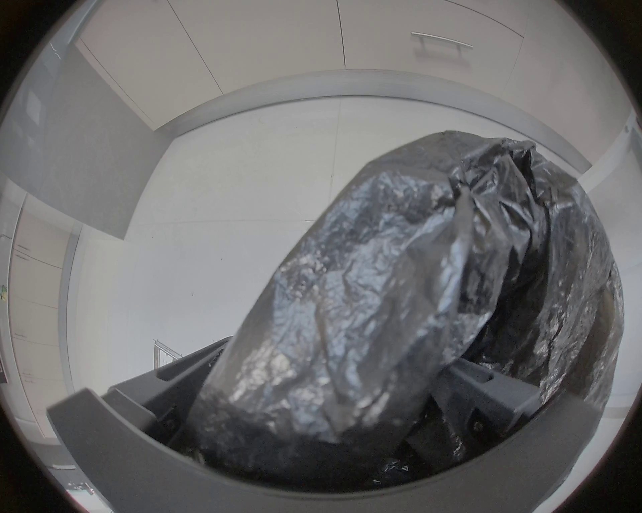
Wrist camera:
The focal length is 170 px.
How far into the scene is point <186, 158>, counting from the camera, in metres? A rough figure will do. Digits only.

0.47

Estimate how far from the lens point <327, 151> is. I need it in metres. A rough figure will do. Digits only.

0.36

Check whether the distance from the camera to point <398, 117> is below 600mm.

Yes.

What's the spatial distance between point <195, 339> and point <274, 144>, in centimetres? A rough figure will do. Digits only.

50

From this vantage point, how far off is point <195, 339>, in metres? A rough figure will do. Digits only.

0.29

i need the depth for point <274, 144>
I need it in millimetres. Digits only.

401

